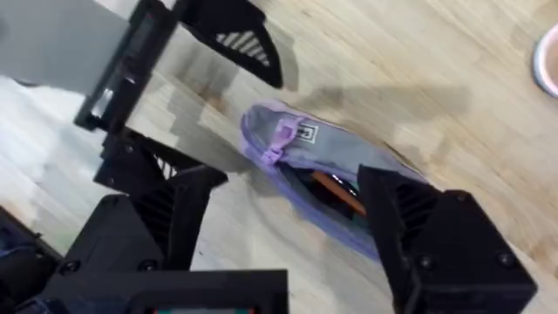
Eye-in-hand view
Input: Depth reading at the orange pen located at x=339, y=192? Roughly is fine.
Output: 33cm
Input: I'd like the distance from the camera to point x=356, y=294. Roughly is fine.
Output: 37cm
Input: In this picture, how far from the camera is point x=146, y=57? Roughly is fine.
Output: 22cm
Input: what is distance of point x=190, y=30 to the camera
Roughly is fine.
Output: 25cm
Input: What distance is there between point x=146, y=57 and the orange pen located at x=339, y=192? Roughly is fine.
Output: 21cm
